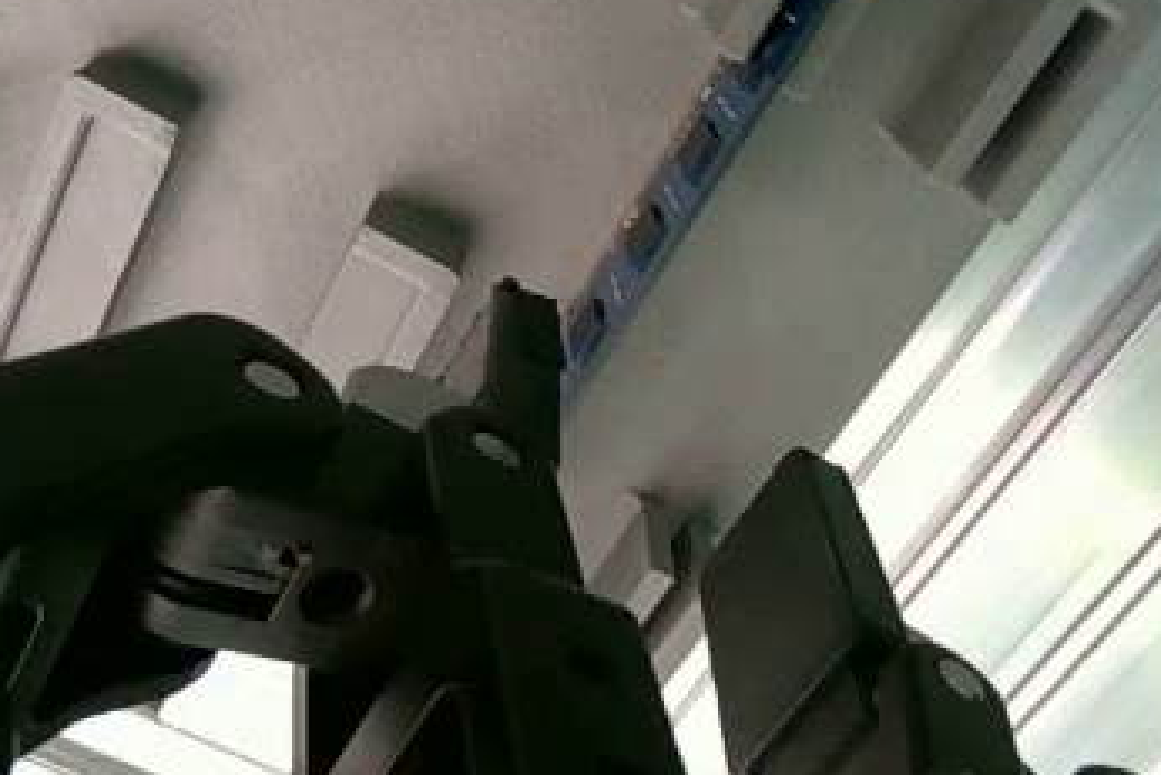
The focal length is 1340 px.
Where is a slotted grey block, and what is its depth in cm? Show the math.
Pixel: (82, 213)
Edges: (26, 197), (135, 241)
Span in the image = sqrt((135 - 26)**2 + (241 - 197)**2) = 118 px
Real span ~ 1.7 cm
Depth = focal length * real span / span in the image = 1340 * 1.7 / 118 = 19.3 cm
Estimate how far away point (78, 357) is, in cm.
10.2
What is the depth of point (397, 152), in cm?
20.7
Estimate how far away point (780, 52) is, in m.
0.178
